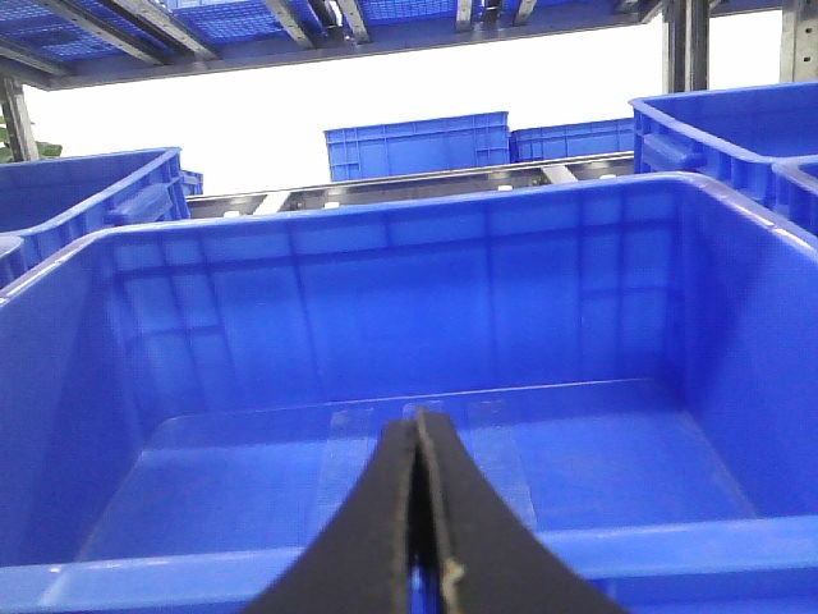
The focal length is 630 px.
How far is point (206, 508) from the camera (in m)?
0.418
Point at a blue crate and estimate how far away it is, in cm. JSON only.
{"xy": [467, 141], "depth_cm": 149.9}
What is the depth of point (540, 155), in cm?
184.0
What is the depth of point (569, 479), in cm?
40.7
